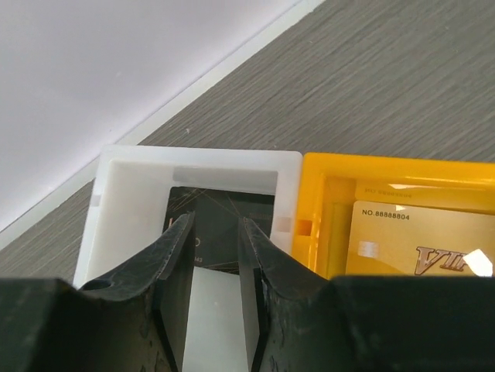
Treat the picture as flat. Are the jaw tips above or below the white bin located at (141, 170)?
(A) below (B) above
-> A
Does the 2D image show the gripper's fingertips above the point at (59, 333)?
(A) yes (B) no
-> A
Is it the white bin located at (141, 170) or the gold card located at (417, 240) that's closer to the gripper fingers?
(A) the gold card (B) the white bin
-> B
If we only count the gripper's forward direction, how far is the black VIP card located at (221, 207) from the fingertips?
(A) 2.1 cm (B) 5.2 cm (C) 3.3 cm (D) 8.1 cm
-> B
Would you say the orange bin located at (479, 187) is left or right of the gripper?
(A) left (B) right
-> B
